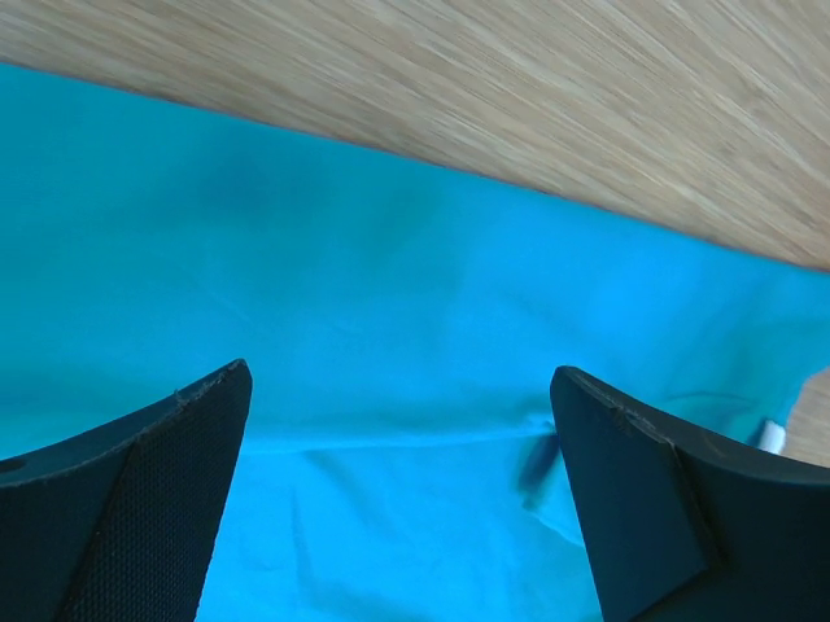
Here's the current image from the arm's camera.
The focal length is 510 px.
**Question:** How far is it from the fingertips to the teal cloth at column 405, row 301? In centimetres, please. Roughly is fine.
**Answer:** 6 centimetres

